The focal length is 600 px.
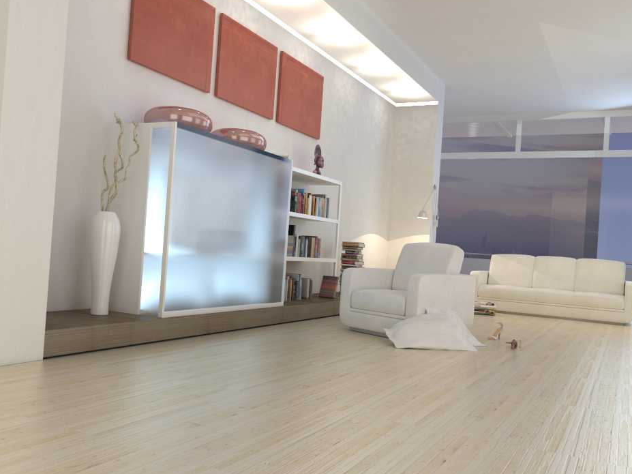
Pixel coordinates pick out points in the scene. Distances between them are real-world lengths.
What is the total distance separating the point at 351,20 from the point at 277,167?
2.24m

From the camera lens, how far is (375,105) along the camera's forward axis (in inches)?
364

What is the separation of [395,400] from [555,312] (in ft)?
19.6

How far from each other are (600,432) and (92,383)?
7.67ft

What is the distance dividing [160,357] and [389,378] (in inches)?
54.5

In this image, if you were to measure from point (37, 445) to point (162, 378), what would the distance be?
112 cm

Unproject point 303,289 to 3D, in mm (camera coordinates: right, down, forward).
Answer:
(-145, 591, 6797)

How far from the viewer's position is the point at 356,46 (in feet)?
24.3

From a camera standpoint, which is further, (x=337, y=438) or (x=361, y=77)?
(x=361, y=77)

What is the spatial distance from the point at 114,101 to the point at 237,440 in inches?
130

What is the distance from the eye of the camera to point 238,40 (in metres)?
6.01

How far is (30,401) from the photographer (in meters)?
2.55

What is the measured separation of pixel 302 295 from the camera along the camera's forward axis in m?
6.80

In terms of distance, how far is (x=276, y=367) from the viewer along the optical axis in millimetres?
3583

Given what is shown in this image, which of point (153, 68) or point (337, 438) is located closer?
point (337, 438)

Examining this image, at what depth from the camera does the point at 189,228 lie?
14.8ft

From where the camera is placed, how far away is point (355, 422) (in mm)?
2526

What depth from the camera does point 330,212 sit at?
806cm

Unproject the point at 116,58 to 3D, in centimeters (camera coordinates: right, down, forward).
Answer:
(-154, -137, 469)

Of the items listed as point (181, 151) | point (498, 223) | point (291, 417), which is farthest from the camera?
point (498, 223)

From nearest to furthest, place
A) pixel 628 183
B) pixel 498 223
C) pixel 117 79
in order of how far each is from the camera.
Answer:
pixel 117 79, pixel 628 183, pixel 498 223

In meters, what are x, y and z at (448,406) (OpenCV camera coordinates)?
(0.64, 0.82, 2.91)

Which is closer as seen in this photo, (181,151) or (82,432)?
(82,432)
